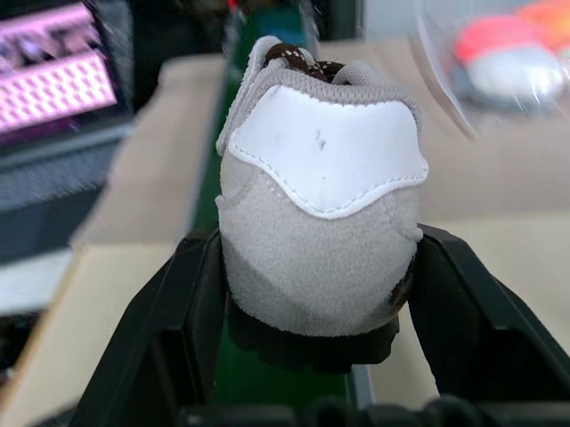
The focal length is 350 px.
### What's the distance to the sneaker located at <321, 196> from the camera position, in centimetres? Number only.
7.6

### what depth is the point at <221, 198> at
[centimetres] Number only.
8.8

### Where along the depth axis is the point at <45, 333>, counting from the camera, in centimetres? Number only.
24.5

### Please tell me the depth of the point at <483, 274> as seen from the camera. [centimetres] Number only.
7.1

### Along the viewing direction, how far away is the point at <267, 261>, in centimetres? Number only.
8.0

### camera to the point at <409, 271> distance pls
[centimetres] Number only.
8.5

